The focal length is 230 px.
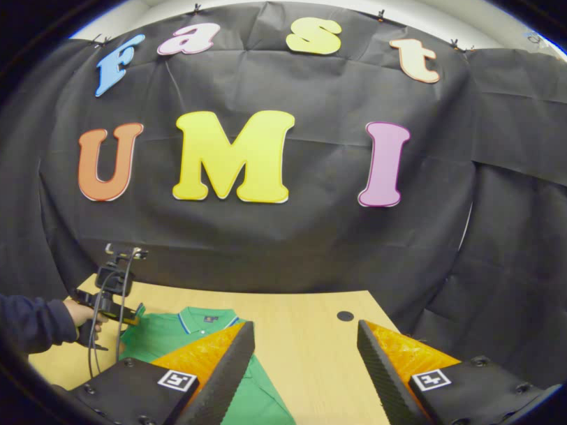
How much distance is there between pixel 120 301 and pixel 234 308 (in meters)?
0.416

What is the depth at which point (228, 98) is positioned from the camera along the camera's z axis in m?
0.609

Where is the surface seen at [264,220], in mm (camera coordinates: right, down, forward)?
(-58, 28, 673)

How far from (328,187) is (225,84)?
51.5cm

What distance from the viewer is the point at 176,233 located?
0.657 metres

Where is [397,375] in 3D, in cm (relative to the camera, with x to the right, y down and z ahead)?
(4.8, 8.0, 6.2)

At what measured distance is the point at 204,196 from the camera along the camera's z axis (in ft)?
2.133

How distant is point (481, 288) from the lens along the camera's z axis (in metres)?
0.562

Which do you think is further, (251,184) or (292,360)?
(251,184)

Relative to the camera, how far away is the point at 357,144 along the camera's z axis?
2.108ft

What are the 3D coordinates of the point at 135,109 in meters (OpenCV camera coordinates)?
(-0.519, -0.415, 0.567)

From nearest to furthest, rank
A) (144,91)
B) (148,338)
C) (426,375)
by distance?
(426,375) < (148,338) < (144,91)

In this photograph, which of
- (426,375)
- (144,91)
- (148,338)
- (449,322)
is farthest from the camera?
(449,322)

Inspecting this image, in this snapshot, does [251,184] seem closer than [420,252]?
Yes

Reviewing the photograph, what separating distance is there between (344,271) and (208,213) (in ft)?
1.656

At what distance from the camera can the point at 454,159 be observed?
0.646 m

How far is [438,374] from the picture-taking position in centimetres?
4.9

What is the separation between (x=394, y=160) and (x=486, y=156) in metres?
0.429

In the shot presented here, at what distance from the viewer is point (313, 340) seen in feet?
1.663

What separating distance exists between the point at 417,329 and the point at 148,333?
1126 millimetres

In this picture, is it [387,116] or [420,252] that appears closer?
[387,116]

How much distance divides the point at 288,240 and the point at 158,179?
47.2 centimetres

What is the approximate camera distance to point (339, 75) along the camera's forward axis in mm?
614
